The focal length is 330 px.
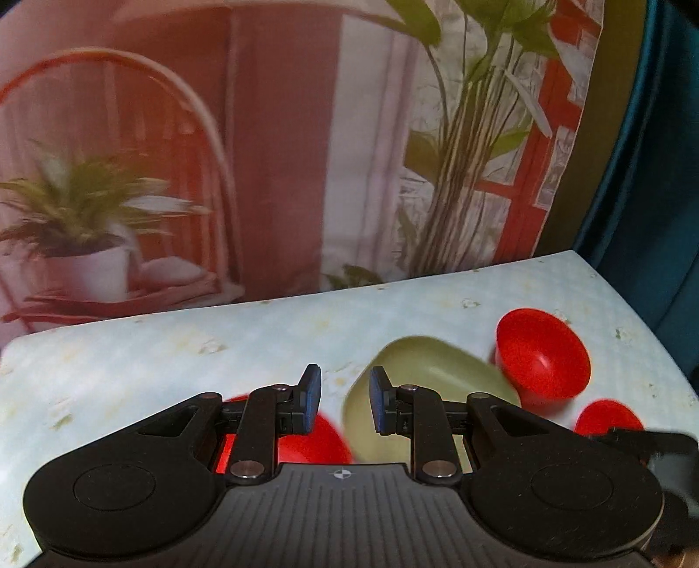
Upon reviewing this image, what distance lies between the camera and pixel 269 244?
0.40m

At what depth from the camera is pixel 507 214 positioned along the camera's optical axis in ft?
1.46

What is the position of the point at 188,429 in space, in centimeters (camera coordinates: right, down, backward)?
(-3.8, 3.4, -7.1)

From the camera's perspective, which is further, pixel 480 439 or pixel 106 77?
pixel 106 77

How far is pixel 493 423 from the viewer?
74 mm

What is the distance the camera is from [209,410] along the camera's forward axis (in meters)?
0.08

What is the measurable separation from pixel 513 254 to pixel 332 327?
0.35 m

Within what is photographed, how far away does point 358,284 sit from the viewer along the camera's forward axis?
47.8 centimetres

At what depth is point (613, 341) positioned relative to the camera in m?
0.34

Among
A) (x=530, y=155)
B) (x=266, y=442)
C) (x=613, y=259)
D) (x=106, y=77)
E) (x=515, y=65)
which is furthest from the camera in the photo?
(x=613, y=259)

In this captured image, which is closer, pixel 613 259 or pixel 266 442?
pixel 266 442

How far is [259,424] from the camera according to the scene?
78mm

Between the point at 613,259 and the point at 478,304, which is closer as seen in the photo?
the point at 478,304

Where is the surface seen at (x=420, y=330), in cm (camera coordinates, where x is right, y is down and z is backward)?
(8.4, 4.0, -34.7)

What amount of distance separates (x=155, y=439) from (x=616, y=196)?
81.4 cm

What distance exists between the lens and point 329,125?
0.31 meters

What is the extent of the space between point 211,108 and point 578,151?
0.55 m

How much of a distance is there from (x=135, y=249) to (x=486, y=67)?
46.9 cm

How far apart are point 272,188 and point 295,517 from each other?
345 millimetres

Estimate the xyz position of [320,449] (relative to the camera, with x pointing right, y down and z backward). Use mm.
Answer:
(-15, 108, -210)

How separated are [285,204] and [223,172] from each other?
8.2 centimetres

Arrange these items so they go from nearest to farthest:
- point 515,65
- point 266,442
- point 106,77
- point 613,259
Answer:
point 266,442 < point 106,77 < point 515,65 < point 613,259

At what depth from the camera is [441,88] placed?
0.30 metres
